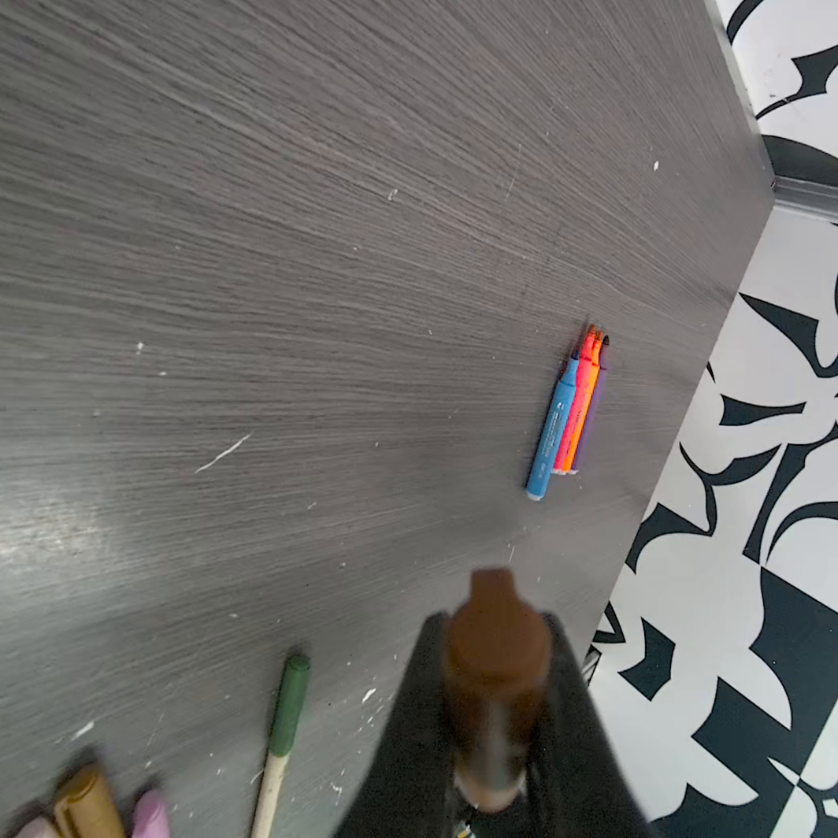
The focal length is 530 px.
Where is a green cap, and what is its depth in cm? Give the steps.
Location: (297, 668)
Edge pixels: (279, 756), (299, 654)
Apparent size = √((299 − 279)² + (756 − 654)²) = 104 px
Actual size ≈ 6.0 cm
Distance = focal length × actual size ÷ apparent size = 530 × 6.0 ÷ 104 = 30.6 cm
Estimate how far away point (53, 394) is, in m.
0.165
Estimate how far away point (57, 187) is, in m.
0.149
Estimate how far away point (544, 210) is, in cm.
32.8
